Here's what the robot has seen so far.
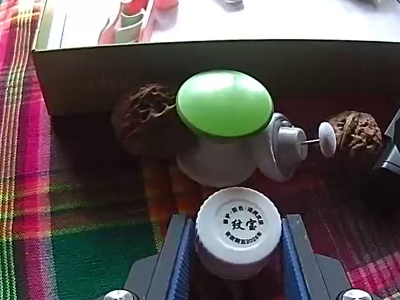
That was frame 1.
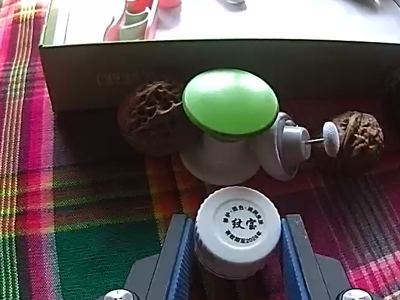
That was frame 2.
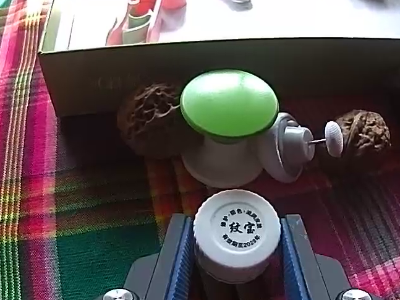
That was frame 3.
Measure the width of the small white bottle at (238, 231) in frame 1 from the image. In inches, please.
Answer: 1.0 inches
